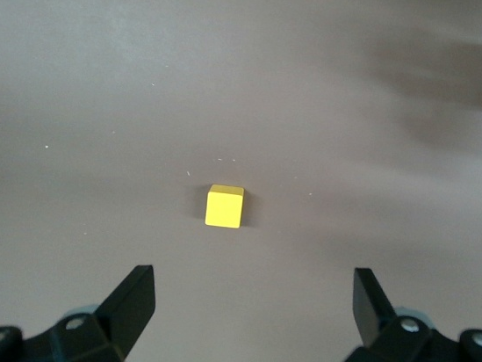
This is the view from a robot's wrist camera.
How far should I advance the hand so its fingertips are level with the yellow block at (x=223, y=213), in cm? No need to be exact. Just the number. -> 31
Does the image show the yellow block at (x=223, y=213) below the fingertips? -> no
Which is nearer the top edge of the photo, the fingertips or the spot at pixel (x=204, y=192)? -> the spot at pixel (x=204, y=192)
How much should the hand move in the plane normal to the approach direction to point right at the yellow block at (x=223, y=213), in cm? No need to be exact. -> left: 7, then down: 6
